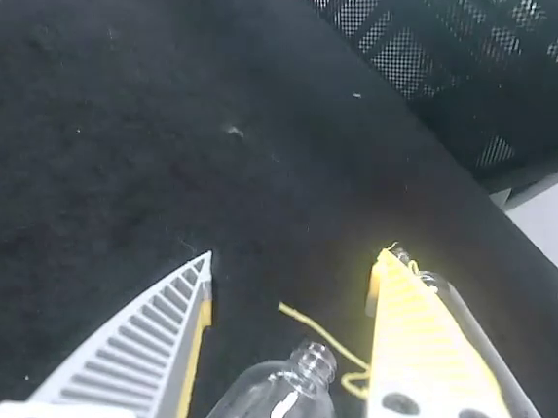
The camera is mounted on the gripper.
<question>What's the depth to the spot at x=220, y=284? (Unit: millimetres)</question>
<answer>I'd estimate 211 mm.</answer>
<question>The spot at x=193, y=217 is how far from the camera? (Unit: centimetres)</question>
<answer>That's 22.4 cm.</answer>
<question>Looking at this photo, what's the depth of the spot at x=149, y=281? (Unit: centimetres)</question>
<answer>Depth: 19.4 cm.</answer>
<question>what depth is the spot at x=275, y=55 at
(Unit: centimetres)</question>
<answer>It's roughly 35.3 cm from the lens.</answer>
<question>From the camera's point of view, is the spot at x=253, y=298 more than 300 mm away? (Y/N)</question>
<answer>N</answer>
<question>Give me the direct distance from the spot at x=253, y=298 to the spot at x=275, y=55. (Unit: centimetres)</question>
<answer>approx 21.5 cm</answer>
